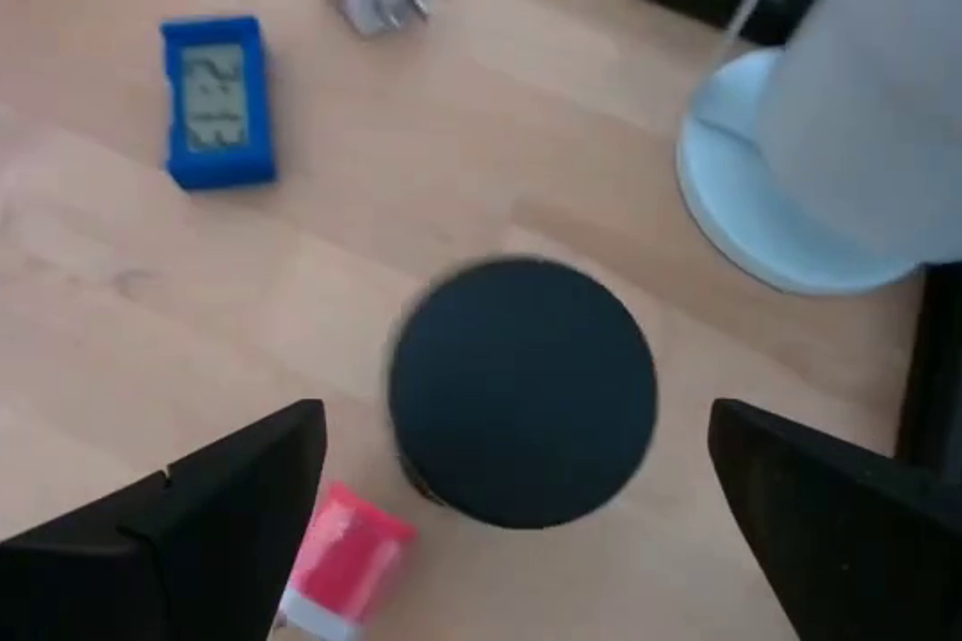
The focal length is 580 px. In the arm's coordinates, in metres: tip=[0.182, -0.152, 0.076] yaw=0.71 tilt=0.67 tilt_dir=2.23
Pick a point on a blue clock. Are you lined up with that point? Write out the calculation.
Blue clock: at (221, 157)
Spot straight below the gripper: (516, 418)
Gap right in the picture ≈ -0.090 m
Gap up in the picture ≈ 0.097 m
Picture right, in the arm's axes = (cos(yaw), sin(yaw)) = (cos(0.71), sin(0.71)) = (0.758, 0.652)
Picture up, in the arm's axes = (-sin(yaw), cos(yaw)) = (-0.652, 0.758)
Move = gap right * picture right + gap up * picture up = -0.090 * (0.758, 0.652) + 0.097 * (-0.652, 0.758) = (-0.131, 0.015) m
Goal = tip + move = (0.182, -0.152) + (-0.131, 0.015) = (0.051, -0.137) m
Distance to move = sqrt((-0.131)^2 + 0.015^2) = 0.132 m
Lined up (within 0.02 m)? 0.132 >= 0.02, so no
